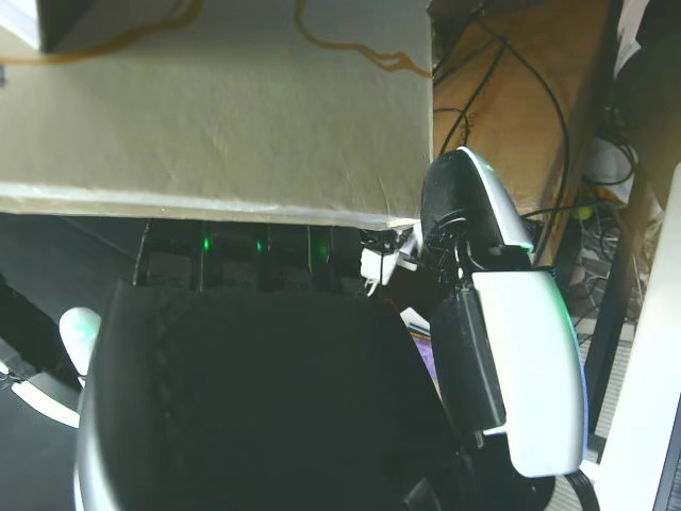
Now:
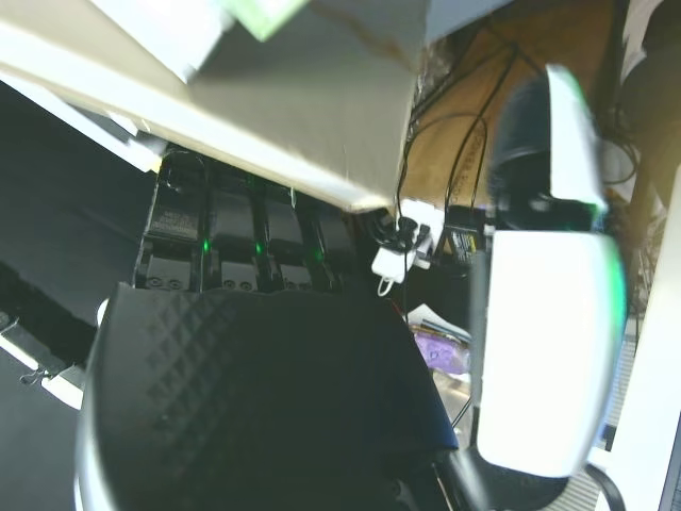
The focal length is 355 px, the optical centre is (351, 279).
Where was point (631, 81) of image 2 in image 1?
[625, 75]
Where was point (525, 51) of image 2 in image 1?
[515, 45]
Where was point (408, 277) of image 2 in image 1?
[391, 278]
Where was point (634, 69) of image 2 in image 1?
[629, 61]
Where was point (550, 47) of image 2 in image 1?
[540, 41]
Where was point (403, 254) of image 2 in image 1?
[388, 256]
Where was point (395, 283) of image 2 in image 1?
[379, 285]
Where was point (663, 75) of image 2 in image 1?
[658, 68]
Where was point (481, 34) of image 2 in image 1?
[471, 28]
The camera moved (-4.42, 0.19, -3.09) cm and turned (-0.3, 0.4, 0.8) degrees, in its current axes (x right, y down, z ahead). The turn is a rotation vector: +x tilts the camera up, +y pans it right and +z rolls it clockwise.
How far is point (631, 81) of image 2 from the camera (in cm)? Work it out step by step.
In image 1: (625, 75)
Lens distortion: too large to triangulate
Depth by eye: about 56.8 cm
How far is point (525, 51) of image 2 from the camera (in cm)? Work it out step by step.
In image 1: (515, 45)
Lens distortion: small
Without the rotation = (515, 45) rotated by (0.3, -0.4, -0.8) degrees = (509, 41)
Parallax in x = 509 - 525 = -16 px
Pixels from centre = 509 - 351 = 158 px
Depth = (focal length * move right - pixels from centre * move ahead) / parallax = (355 * (-4.42) - 158 * (-3.09)) / (-16) = (-1569.1 - (-488.22)) / (-16) = -1080.88 / (-16) = 67.6 cm
